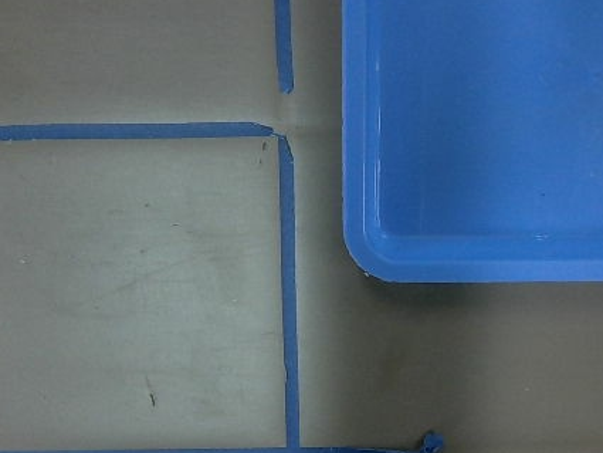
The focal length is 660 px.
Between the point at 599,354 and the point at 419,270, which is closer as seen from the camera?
the point at 419,270

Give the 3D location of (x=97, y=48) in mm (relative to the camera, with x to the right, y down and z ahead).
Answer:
(-134, -116, 438)

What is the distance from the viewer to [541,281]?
453mm

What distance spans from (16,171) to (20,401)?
0.170 m

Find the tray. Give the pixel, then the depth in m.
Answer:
[556,75], 0.424 m

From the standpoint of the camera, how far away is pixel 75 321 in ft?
1.564

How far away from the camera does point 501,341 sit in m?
0.463

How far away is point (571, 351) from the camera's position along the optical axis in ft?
1.516

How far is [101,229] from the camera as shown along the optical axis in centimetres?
46.2

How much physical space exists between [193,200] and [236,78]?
0.088 meters

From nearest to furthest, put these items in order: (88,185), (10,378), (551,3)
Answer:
(551,3) → (88,185) → (10,378)

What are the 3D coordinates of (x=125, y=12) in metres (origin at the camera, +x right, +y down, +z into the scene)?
(-0.114, -0.139, 0.433)

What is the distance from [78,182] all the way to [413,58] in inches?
9.47

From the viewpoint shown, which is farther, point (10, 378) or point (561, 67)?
point (10, 378)

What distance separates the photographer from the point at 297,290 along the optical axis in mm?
464

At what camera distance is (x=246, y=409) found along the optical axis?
48.4 cm

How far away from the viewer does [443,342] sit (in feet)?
1.529

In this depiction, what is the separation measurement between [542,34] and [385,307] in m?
0.211
